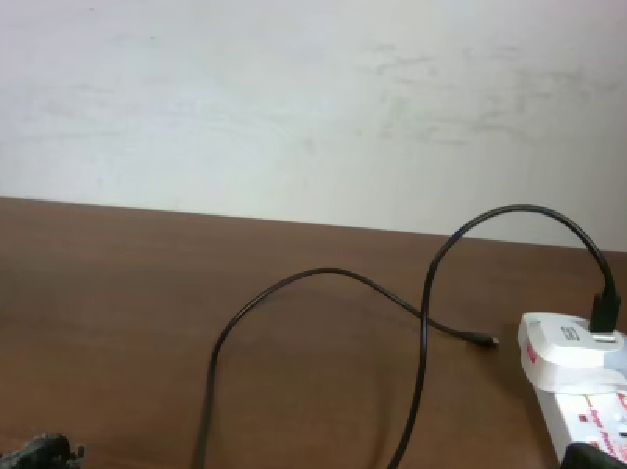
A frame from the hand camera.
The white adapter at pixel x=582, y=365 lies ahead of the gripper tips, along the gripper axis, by 20.6 cm.
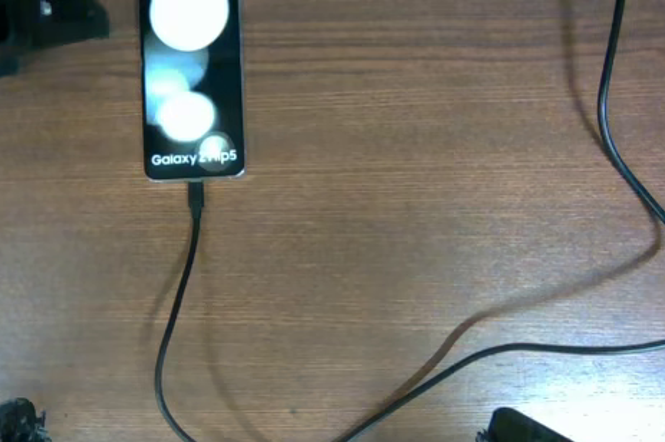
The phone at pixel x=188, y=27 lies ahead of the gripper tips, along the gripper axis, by 29.4 cm.
